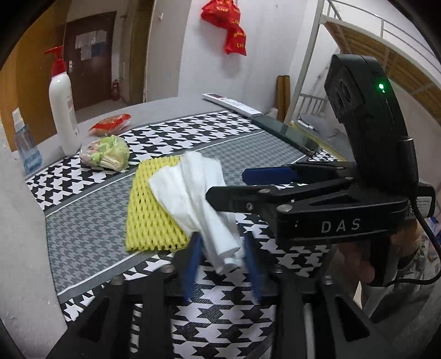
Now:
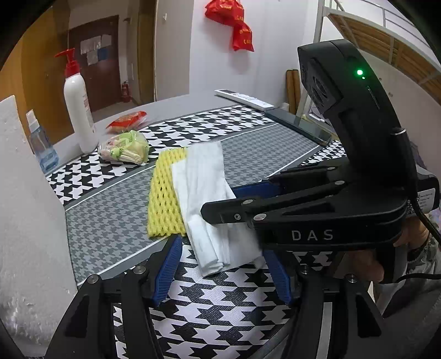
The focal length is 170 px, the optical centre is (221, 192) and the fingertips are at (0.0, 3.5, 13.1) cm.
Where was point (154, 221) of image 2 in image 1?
[132, 235]
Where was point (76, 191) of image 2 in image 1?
[56, 196]
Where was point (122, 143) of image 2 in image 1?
[103, 148]
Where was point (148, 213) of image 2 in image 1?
[125, 225]
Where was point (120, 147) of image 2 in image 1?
[100, 152]
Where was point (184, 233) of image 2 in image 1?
[161, 247]
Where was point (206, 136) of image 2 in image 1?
[189, 143]
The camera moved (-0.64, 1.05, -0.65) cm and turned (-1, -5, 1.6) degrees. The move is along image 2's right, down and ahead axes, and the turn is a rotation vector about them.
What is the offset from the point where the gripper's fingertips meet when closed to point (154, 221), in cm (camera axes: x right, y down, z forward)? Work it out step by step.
Match in image 1: (132, 235)
Lens distortion: too large to triangulate
Estimated depth ≈ 14.8 cm
Right of the camera ≈ -6.3 cm
Down from the camera ≈ 2.7 cm
Offset = (right, down, depth) − fingertips = (-6.3, 2.7, 14.8) − (0.0, 3.5, 13.1) = (-6.3, -0.8, 1.7) cm
Between the fingers? no
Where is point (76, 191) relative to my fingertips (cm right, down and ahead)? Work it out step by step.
Match in image 1: (56, 196)
Lens distortion: too large to triangulate
Estimated depth ≈ 17.3 cm
Right of the camera ≈ -20.4 cm
Down from the camera ≈ -0.1 cm
Offset = (right, down, depth) − fingertips = (-20.4, -0.1, 17.3) − (0.0, 3.5, 13.1) = (-20.4, -3.6, 4.2) cm
Between the fingers? no
